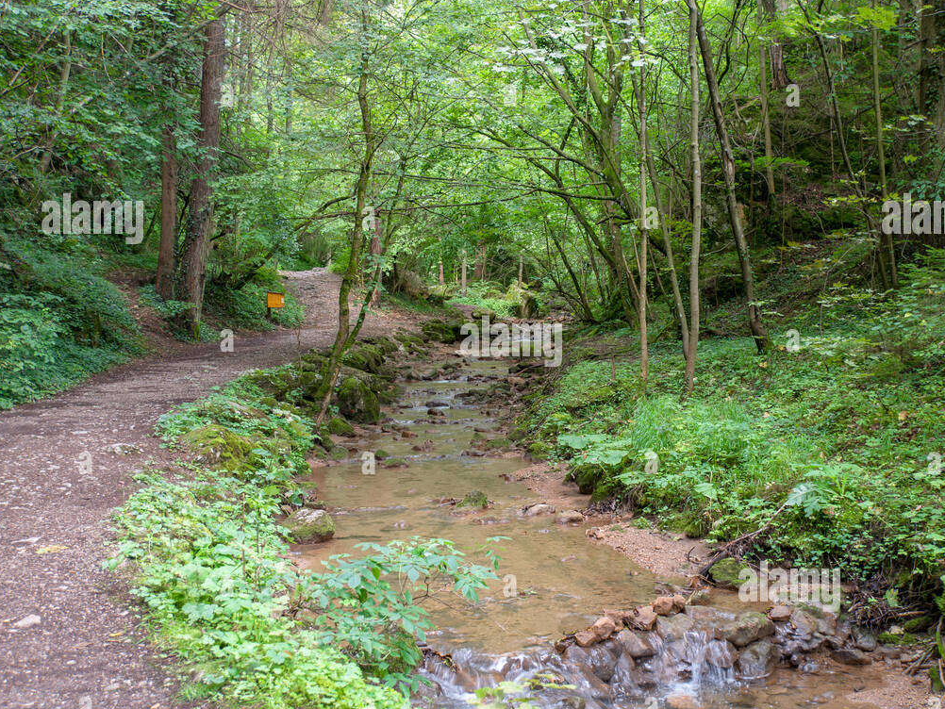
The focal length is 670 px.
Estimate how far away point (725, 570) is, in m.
5.867
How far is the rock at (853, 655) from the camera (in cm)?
478.9
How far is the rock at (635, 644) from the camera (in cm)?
487.5
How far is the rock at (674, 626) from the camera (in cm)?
508.2
